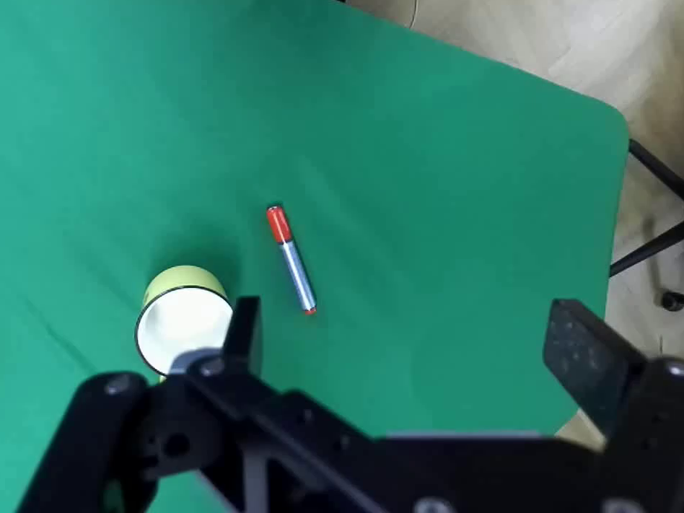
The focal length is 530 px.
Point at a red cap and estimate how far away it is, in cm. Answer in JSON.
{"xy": [274, 212], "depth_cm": 55.7}
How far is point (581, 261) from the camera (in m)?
0.700
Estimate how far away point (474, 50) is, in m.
1.432
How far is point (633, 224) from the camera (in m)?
1.762
